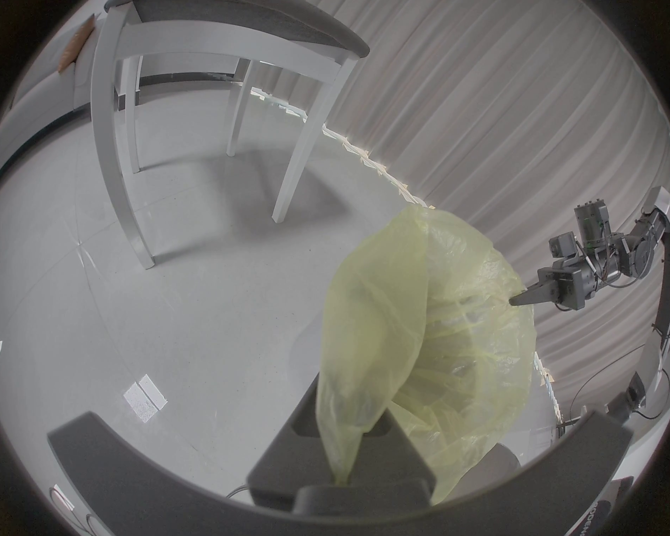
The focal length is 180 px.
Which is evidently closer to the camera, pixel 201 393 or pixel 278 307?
pixel 201 393

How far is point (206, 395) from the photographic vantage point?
219 mm

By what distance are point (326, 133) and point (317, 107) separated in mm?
1205

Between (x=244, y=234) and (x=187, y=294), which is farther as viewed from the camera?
(x=244, y=234)

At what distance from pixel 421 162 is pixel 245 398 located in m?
1.41

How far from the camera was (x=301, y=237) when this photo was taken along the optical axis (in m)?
0.50

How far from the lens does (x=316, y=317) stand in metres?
0.40

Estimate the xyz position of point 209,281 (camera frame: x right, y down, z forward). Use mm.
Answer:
(-251, 26, 322)

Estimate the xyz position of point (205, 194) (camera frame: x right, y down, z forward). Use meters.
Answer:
(-0.359, -0.205, 0.422)

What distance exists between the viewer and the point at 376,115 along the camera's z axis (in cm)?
101.6

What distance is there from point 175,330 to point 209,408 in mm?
143

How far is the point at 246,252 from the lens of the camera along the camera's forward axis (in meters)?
0.40

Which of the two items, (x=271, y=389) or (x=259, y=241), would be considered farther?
(x=259, y=241)

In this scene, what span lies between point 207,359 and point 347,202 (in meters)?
0.69

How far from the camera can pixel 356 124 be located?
111.2cm

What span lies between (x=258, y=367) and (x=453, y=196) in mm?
1348

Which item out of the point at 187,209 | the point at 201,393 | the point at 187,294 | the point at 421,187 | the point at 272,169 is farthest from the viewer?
the point at 421,187

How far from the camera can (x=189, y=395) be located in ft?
0.67

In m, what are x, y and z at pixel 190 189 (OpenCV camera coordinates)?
(-0.402, -0.221, 0.406)

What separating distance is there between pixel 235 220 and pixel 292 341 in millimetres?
327

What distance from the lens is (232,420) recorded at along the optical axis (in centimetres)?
21.6

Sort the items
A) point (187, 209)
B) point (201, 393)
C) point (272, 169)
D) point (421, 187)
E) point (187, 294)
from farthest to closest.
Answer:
point (421, 187)
point (272, 169)
point (187, 209)
point (187, 294)
point (201, 393)

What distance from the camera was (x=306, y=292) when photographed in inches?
16.42
